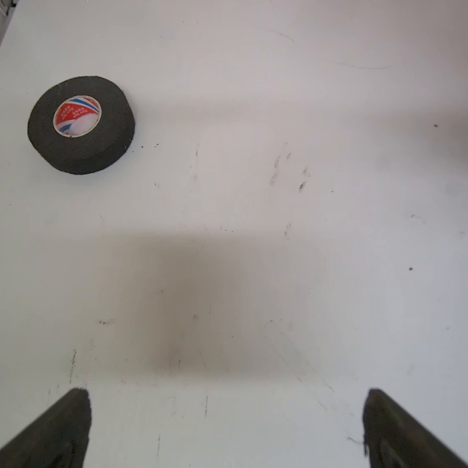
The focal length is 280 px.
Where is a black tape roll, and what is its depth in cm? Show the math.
Pixel: (80, 145)
Endpoints: (35, 148), (128, 104)
Size in pixels = sqrt((128 - 35)**2 + (148 - 104)**2) = 103 px
Real size ~ 8.6 cm
Distance = focal length * real size / size in pixels = 280 * 8.6 / 103 = 23.4 cm
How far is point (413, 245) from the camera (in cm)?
21.5
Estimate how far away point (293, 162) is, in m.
0.243
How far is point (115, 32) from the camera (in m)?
0.307
